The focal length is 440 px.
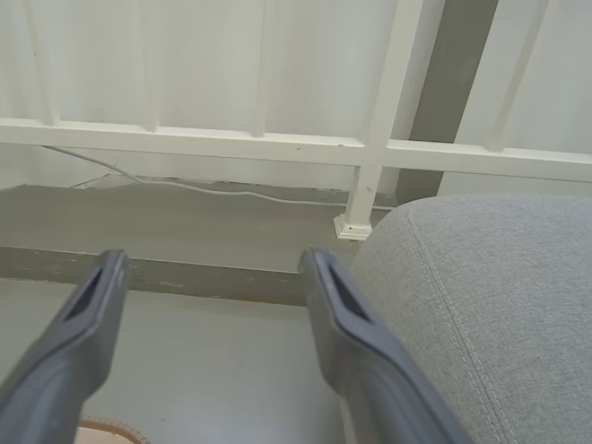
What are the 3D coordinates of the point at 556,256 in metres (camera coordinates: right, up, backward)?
(0.199, -0.027, -0.388)

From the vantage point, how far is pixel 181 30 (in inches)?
34.89

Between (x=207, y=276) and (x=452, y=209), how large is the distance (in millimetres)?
430

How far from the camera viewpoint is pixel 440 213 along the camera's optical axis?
0.469 metres

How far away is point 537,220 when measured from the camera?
438 millimetres

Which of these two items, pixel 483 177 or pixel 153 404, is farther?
pixel 483 177

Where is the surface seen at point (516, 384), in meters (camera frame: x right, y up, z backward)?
(0.130, -0.098, -0.294)

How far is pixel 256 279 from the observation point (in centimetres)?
76.6

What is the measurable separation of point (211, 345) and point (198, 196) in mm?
376

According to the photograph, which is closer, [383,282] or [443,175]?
[383,282]

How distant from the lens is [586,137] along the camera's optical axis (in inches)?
35.31

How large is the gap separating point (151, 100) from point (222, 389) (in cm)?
49.1

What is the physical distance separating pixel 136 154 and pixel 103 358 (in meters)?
0.971

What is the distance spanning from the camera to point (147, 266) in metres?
0.742

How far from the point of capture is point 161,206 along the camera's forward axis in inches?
35.43

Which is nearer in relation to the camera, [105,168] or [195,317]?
[195,317]

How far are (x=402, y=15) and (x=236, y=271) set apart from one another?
1.548ft

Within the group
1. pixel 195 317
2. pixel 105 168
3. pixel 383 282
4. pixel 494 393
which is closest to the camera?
pixel 494 393

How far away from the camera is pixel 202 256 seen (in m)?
0.765

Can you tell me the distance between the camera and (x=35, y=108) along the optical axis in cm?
86.6

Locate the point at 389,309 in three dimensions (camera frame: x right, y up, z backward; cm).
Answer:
(8.0, -7.7, -41.0)

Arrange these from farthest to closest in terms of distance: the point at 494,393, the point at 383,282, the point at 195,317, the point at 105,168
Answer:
the point at 105,168 > the point at 195,317 > the point at 383,282 > the point at 494,393

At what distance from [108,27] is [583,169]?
915 millimetres
